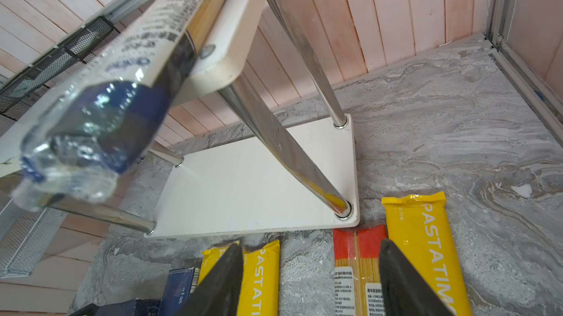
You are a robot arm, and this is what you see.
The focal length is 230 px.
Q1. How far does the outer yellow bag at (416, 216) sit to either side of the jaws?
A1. 16.4 cm to the right

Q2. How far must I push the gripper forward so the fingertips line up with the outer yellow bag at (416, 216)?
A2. 17.8 cm

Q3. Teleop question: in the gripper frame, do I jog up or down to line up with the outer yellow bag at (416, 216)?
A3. down

